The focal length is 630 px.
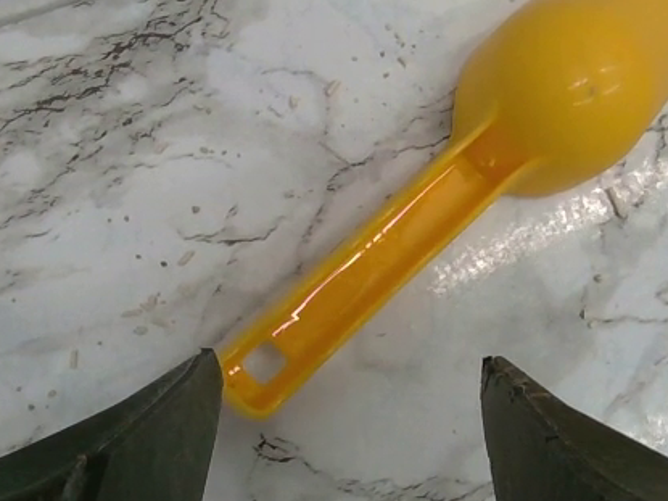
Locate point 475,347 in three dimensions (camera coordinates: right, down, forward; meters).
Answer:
(0.049, 0.033, 0.213)

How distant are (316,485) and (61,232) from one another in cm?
11.4

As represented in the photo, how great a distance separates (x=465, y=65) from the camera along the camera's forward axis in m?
0.213

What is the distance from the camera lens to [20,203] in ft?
0.662

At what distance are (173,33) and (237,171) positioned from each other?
4.9 cm

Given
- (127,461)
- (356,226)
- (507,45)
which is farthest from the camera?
(356,226)

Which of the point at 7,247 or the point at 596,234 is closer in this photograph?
the point at 7,247

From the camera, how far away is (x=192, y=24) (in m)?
0.213

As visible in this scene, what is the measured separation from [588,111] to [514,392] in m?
0.106

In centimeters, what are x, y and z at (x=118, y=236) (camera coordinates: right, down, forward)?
(-6.8, -0.4, 20.4)

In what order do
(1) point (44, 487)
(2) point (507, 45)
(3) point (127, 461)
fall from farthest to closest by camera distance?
(2) point (507, 45), (3) point (127, 461), (1) point (44, 487)

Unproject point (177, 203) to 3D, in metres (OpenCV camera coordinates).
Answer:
(-0.050, -0.015, 0.207)

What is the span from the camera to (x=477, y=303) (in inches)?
8.45

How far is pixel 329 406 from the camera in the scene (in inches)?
8.11

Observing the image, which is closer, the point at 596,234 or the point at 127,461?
the point at 127,461

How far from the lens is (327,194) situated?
21.2cm

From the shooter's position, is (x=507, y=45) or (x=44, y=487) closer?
(x=44, y=487)

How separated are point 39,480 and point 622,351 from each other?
0.199 m

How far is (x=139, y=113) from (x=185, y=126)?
0.59 inches

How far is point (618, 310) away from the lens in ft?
0.722

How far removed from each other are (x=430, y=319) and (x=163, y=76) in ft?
0.387

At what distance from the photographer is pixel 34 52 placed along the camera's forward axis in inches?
8.12

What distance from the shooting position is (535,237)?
0.718 feet
